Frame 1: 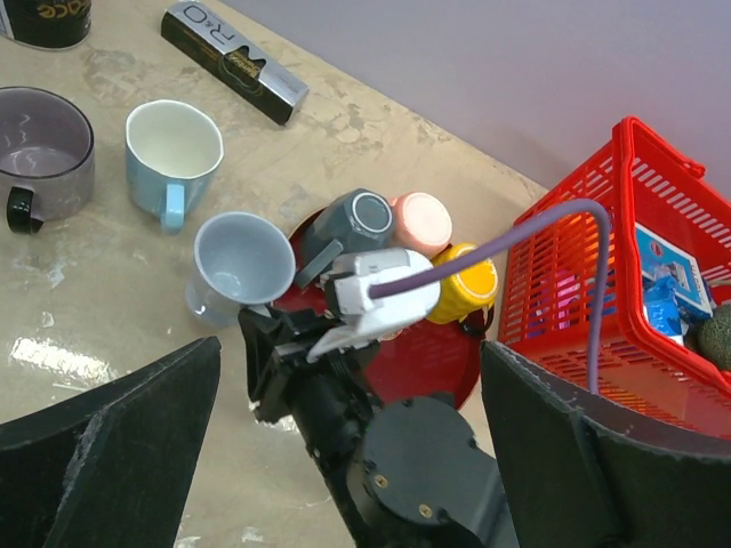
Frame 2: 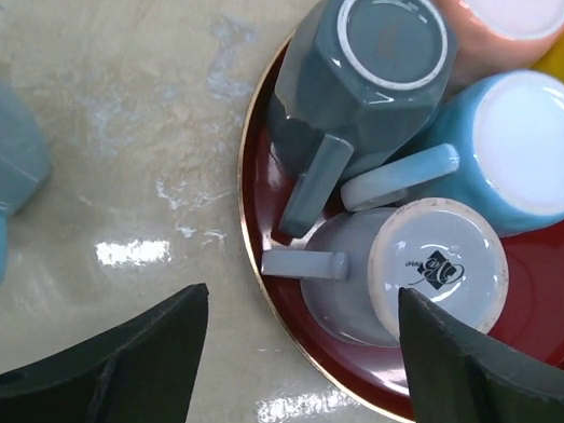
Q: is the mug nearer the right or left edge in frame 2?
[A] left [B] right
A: [B]
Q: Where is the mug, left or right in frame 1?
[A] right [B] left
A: [B]
